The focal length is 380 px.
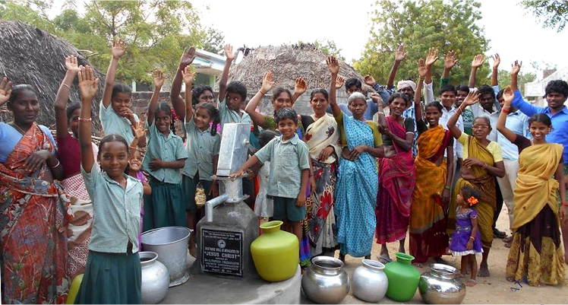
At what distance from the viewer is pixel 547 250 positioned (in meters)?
3.92

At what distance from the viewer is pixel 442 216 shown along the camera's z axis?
14.3 ft

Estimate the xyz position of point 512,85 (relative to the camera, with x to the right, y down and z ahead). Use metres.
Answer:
(2.62, -0.77, 4.41)

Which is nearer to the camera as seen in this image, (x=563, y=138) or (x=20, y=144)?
(x=20, y=144)

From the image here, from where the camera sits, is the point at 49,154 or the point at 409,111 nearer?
the point at 49,154

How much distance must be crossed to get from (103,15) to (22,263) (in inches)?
568

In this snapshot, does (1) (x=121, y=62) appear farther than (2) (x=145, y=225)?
Yes

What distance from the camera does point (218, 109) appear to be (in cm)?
411

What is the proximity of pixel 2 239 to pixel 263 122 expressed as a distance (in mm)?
2527

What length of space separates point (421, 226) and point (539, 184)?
1.24 metres

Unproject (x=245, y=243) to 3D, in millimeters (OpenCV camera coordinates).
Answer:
(-305, 719, 3057)

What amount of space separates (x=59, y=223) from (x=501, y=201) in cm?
488

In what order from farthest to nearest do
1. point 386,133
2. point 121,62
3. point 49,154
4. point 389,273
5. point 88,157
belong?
1. point 121,62
2. point 386,133
3. point 389,273
4. point 49,154
5. point 88,157

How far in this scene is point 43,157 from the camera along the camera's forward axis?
2715 millimetres

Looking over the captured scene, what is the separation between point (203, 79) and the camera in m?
28.3

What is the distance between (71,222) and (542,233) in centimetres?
439

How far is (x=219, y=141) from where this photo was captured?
13.1 feet

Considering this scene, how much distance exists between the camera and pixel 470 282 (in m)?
4.02

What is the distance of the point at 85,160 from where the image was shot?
231cm

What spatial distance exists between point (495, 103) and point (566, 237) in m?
1.88

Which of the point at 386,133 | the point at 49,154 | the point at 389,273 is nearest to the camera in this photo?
the point at 49,154

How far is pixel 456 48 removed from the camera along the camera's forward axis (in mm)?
20219

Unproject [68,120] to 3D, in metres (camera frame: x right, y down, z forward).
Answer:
(-1.80, -0.27, 3.21)
